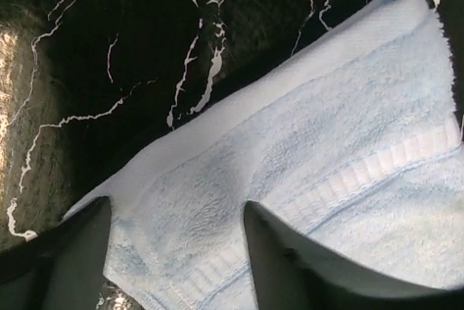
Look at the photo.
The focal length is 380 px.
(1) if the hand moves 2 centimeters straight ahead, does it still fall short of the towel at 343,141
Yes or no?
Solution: yes
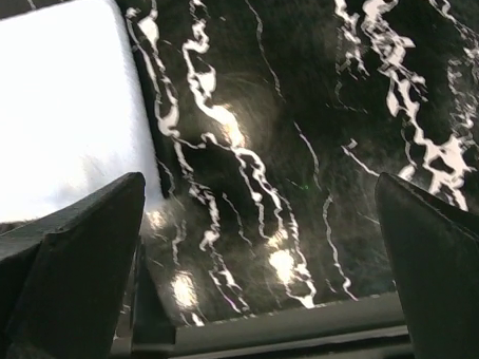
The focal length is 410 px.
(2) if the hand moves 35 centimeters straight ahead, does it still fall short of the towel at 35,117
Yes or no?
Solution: no
